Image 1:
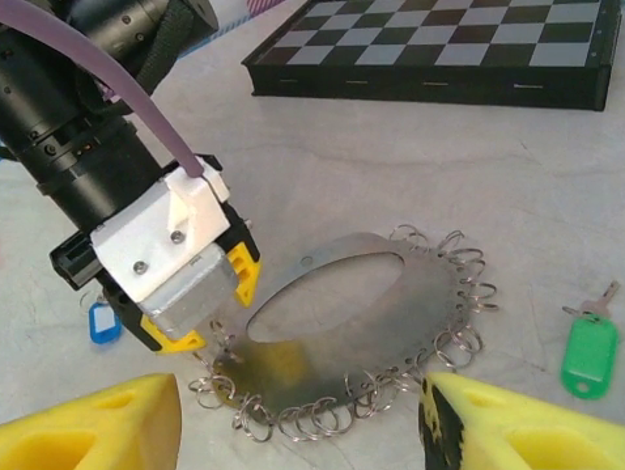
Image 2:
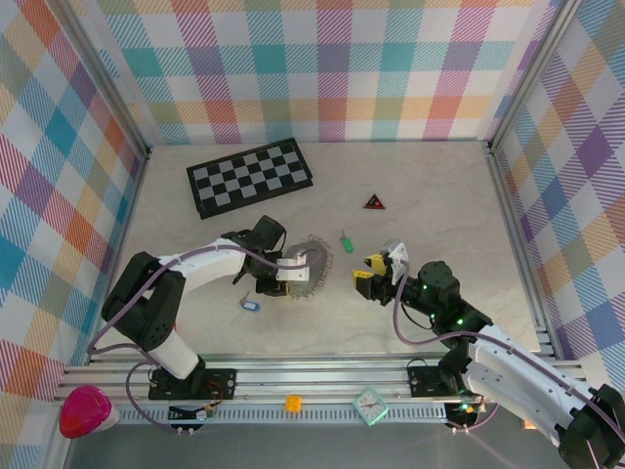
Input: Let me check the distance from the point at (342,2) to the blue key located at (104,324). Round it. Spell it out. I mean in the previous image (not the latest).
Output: forty-eight centimetres
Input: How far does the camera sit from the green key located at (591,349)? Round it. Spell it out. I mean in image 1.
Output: twenty-eight centimetres
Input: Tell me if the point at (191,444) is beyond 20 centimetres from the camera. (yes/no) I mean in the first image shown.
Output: yes
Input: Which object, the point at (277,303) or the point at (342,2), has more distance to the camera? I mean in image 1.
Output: the point at (342,2)
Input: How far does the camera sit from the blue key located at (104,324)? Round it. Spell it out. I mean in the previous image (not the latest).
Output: thirty-seven centimetres
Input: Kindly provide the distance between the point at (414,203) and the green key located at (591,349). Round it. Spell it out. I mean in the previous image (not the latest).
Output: sixteen centimetres
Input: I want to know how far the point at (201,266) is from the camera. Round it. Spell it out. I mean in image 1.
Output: twenty-two centimetres
